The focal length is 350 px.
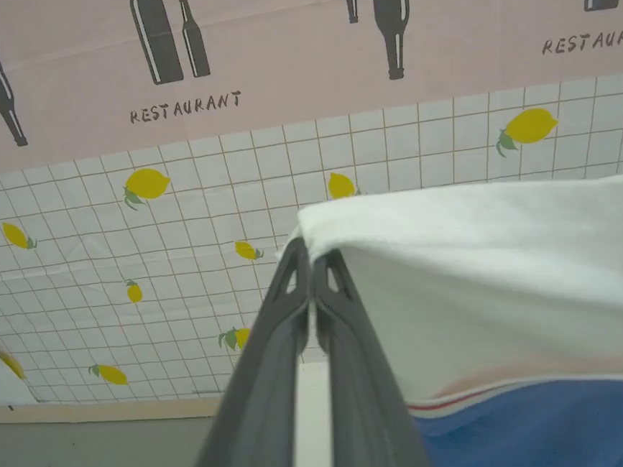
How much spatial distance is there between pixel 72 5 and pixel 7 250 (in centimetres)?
45.8

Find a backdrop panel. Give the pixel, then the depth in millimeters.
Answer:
(199,215), 584 millimeters

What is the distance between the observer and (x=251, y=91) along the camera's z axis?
19.63 inches

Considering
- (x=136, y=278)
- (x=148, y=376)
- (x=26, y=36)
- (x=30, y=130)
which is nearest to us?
(x=26, y=36)

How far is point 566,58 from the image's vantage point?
477 mm

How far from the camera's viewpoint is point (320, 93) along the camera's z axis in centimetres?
49.9

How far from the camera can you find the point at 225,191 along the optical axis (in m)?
0.565

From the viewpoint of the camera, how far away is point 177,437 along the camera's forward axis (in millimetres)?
787

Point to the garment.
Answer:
(559,266)

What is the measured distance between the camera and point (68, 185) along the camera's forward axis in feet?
1.852

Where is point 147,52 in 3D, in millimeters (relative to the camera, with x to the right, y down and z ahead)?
(-232, -258, 475)

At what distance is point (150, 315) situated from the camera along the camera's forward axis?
26.78 inches

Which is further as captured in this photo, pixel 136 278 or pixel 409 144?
pixel 136 278

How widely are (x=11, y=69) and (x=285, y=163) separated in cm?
43.2

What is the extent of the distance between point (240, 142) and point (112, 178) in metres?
0.225

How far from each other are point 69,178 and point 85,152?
2.30 inches

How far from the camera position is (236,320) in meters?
0.678

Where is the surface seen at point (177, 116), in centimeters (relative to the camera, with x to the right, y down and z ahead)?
(-20.1, -17.8, 51.3)

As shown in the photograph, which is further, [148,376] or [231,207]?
[148,376]
